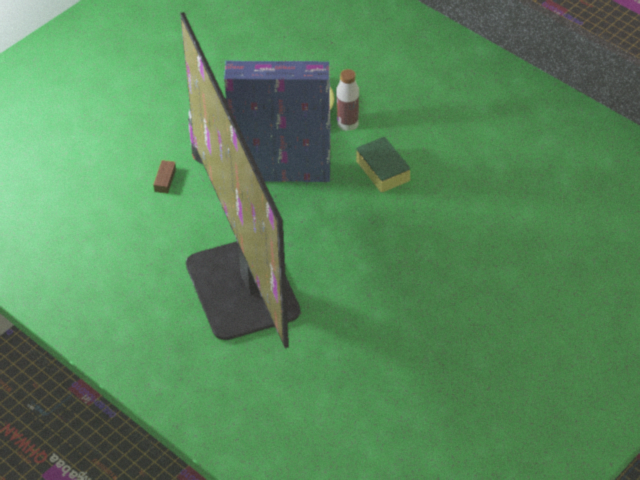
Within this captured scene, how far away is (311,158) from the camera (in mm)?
3148

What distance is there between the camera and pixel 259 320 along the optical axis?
2956 millimetres

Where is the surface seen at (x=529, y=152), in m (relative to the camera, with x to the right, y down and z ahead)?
(0.424, -0.177, 3.245)

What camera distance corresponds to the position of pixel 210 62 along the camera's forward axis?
3435mm

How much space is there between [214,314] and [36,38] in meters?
0.888

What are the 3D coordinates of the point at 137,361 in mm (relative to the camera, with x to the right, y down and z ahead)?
(-331, 221, 2910)

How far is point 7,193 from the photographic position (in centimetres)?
319.0

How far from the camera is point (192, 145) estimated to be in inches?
126.32

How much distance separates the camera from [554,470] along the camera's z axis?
108.05 inches

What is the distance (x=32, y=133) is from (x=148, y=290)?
500 millimetres

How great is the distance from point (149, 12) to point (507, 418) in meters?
1.303

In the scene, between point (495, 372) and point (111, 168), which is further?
point (111, 168)

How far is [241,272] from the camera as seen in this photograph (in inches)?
118.75

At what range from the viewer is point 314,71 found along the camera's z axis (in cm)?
300.3

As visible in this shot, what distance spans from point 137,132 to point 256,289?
507 millimetres

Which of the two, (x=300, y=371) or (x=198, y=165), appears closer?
(x=300, y=371)

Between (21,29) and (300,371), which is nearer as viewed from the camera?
(300,371)
